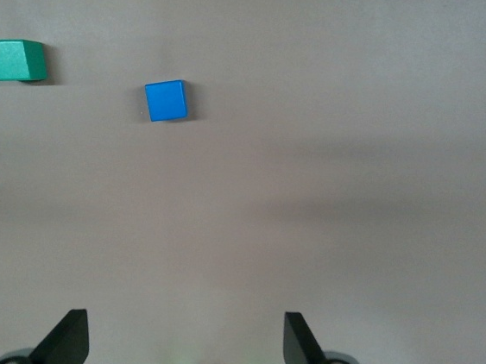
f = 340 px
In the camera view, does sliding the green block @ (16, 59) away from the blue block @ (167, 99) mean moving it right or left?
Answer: Left.
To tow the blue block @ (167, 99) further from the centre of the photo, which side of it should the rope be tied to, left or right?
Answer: Left.
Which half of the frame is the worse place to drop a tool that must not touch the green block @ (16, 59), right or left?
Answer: Left.
